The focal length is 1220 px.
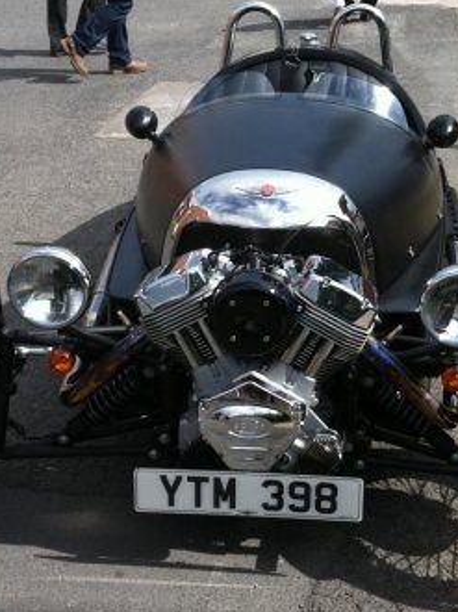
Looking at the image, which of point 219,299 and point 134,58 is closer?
point 219,299

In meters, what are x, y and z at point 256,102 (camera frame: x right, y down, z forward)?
(0.10, -0.73, 4.42)

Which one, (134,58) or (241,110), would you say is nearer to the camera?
(241,110)

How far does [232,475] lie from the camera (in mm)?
3461

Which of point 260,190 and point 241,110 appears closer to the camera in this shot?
point 260,190

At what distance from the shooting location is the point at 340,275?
11.3ft

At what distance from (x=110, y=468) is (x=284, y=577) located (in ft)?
2.93

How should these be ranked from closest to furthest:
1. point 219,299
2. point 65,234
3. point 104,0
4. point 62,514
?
point 219,299
point 62,514
point 65,234
point 104,0

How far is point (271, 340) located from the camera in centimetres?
335

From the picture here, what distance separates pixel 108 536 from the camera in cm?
386

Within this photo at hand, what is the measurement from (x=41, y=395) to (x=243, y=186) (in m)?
1.53

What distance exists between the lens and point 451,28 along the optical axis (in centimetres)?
1183

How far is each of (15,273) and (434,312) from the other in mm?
1281

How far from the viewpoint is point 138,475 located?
351 centimetres

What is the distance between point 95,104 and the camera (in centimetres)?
923

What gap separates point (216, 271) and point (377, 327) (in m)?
0.65

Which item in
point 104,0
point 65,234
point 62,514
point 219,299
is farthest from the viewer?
point 104,0

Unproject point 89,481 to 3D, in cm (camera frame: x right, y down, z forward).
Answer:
(-47, 60, 420)

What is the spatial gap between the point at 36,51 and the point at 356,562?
837cm

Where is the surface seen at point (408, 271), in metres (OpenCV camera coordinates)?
(0.61, -0.12, 4.11)

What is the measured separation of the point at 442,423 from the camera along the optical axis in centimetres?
360

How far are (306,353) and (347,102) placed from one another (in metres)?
1.41

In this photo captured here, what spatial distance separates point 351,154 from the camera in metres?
4.12
